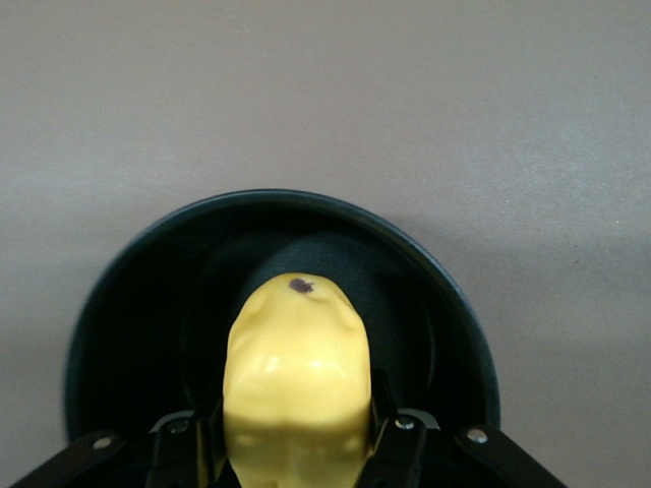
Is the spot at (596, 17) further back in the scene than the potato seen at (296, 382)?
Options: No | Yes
Yes
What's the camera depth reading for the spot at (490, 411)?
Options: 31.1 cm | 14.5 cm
14.5 cm
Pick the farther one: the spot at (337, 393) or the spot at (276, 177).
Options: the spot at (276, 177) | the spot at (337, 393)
the spot at (276, 177)
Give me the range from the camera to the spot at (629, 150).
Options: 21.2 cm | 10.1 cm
21.2 cm
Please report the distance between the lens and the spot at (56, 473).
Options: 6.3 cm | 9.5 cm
9.5 cm
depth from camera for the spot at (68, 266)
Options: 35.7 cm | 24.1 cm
24.1 cm
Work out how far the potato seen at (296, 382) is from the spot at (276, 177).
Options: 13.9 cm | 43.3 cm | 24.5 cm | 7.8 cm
13.9 cm
